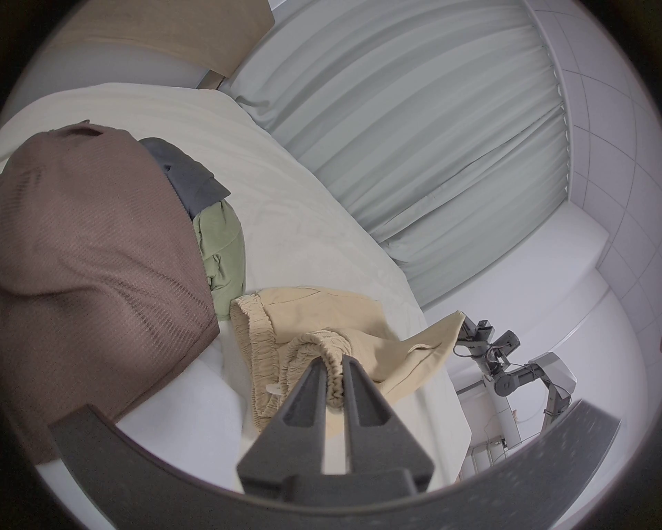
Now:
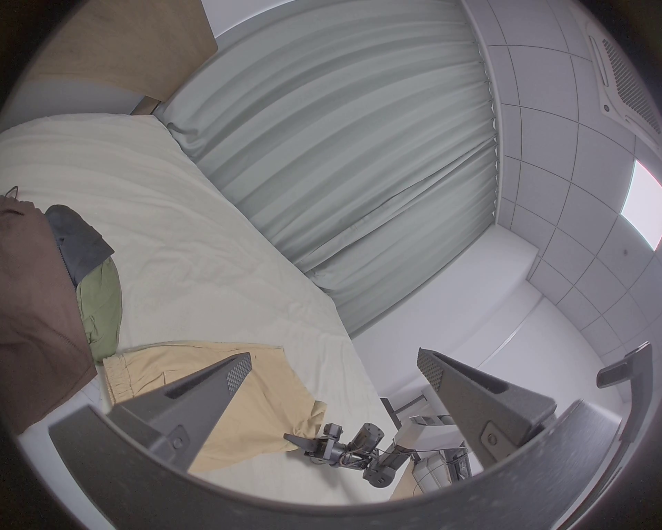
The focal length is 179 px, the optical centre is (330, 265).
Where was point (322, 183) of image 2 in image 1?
[400, 149]
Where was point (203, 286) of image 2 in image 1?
[313, 241]
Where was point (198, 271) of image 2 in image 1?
[305, 227]
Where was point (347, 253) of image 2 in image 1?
[422, 223]
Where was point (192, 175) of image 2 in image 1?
[272, 143]
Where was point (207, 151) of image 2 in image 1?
[280, 122]
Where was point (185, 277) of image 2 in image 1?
[296, 231]
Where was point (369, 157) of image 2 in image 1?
[445, 121]
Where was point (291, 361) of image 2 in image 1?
[389, 323]
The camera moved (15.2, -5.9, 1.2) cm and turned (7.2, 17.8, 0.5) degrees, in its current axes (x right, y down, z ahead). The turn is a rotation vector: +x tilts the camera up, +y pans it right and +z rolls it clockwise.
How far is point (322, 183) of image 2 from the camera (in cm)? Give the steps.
Match in image 1: (400, 149)
Lens distortion: too large to triangulate
Depth ≈ 110.8 cm
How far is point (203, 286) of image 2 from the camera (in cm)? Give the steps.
Match in image 1: (313, 241)
Lens distortion: too large to triangulate
Depth ≈ 41.1 cm
